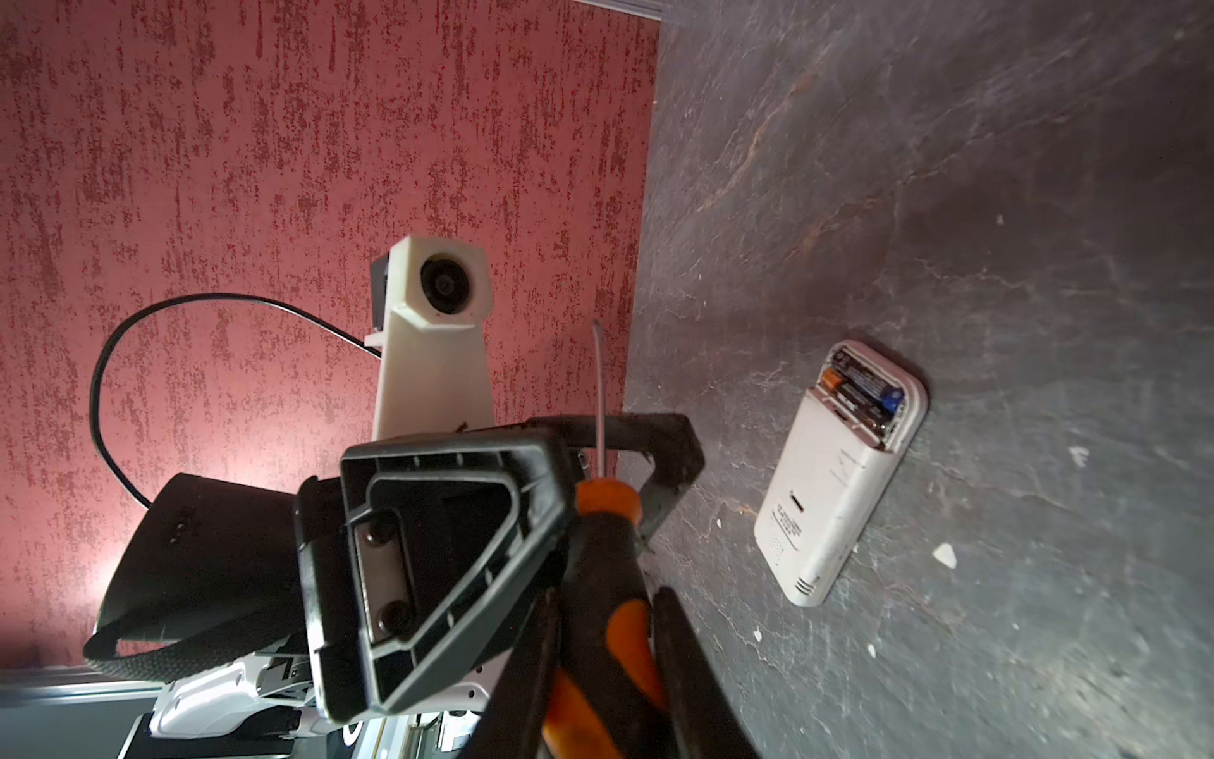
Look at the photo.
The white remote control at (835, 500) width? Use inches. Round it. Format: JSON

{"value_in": 2}

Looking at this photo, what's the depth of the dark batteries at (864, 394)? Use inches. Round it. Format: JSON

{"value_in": 8}

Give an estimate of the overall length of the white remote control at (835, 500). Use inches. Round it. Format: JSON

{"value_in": 5}

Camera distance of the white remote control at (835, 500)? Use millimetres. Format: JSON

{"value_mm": 207}

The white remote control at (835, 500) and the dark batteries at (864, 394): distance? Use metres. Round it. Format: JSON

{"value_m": 0.05}

